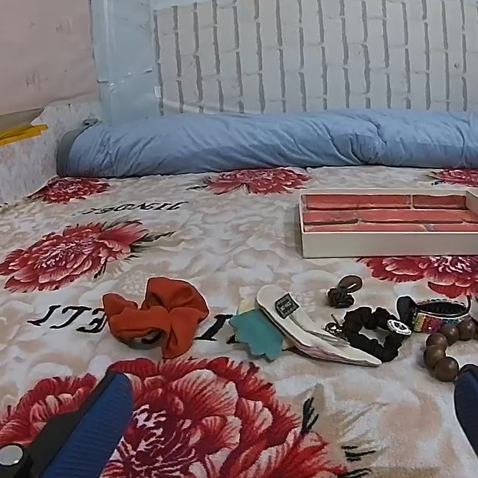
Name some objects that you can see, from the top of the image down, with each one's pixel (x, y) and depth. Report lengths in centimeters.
- orange scrunchie: [175, 308]; 34.9 cm
- colorful woven bracelet: [429, 316]; 34.7 cm
- black scrunchie: [355, 320]; 36.0 cm

